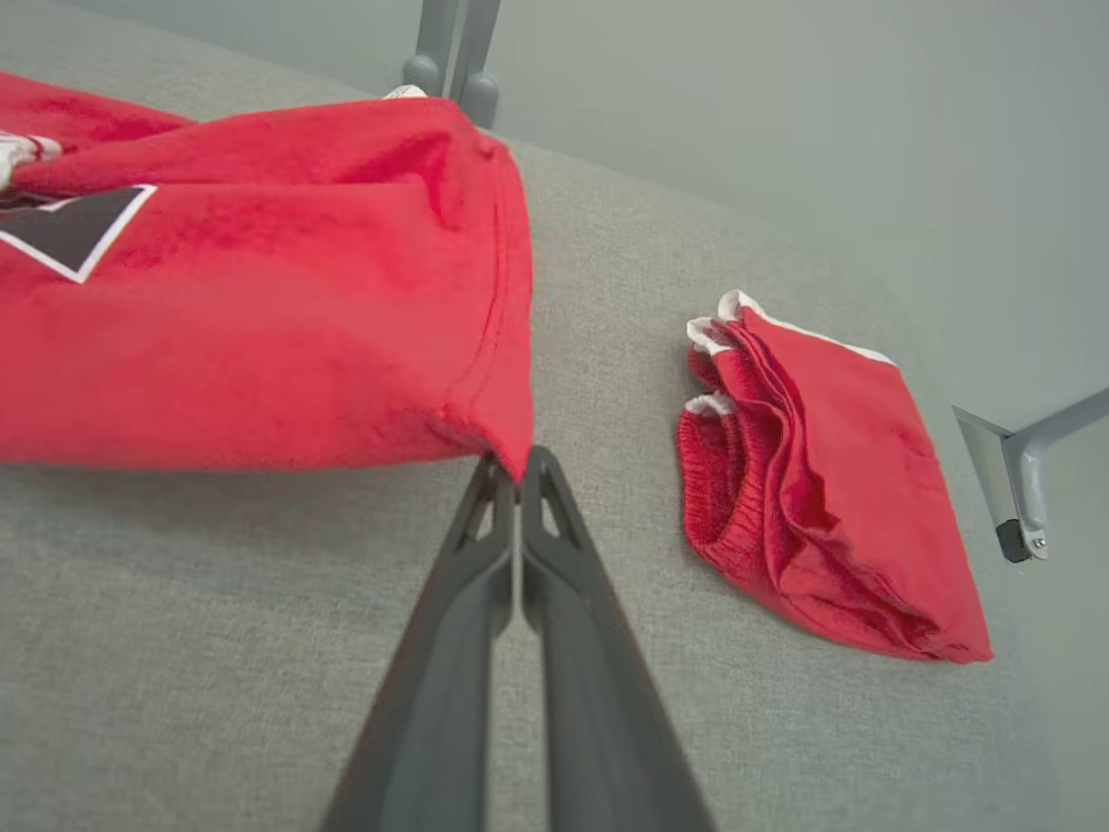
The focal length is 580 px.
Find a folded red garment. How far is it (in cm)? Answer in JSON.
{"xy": [823, 466], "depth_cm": 24.6}
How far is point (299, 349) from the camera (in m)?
0.16
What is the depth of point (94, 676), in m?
0.19
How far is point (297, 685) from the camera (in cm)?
20.4
